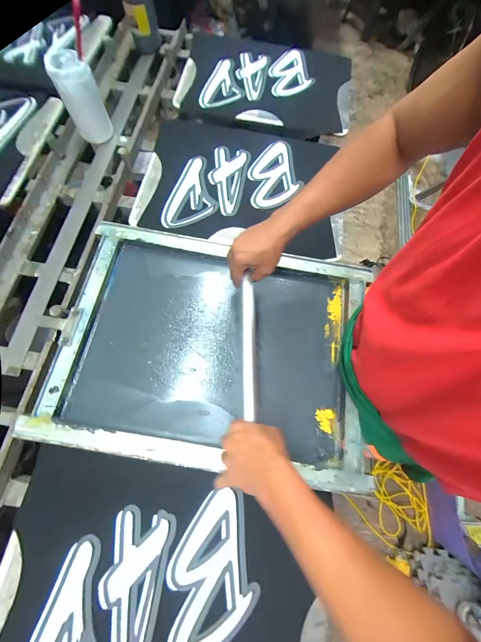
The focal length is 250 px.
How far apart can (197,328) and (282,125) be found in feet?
2.423

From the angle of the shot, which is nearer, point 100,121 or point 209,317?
point 209,317

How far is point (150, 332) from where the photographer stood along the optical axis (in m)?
0.550

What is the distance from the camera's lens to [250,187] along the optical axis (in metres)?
0.701

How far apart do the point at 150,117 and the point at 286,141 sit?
1.647 feet

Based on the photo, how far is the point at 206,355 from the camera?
0.541m

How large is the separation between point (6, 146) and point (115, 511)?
93.8cm

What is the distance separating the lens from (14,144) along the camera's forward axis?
2.199ft

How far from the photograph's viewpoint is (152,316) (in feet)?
1.848

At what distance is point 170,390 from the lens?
20.32 inches

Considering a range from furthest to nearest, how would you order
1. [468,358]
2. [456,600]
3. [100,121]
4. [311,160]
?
[456,600]
[311,160]
[100,121]
[468,358]

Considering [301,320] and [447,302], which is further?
[301,320]

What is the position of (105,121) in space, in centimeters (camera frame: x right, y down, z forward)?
(-36.7, -54.2, 67.3)

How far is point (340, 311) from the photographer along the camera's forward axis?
594mm

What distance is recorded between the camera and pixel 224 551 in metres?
0.443

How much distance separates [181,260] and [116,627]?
0.671 meters

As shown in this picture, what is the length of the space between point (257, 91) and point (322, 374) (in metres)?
0.966

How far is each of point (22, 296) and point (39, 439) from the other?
1.400 feet

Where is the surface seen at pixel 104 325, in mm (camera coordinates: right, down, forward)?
(-305, 9, 556)

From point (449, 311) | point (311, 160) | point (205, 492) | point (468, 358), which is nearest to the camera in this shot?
point (468, 358)

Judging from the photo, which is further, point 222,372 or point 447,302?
point 222,372

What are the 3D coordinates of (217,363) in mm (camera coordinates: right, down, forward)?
(-50, 93, 537)

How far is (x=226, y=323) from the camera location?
1.860ft
